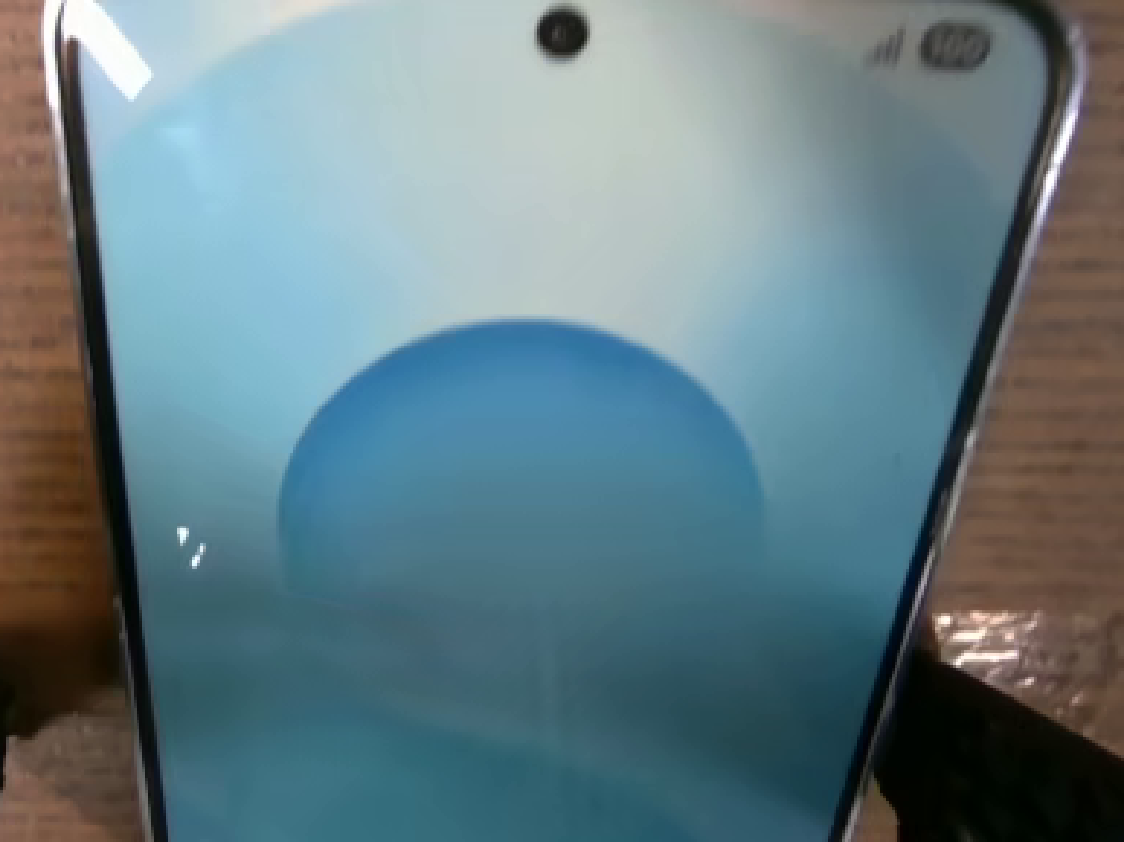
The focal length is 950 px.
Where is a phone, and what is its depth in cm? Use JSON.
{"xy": [556, 222], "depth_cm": 7.2}
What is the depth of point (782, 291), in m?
0.074
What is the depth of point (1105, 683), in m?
0.097
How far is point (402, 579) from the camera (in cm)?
8.3
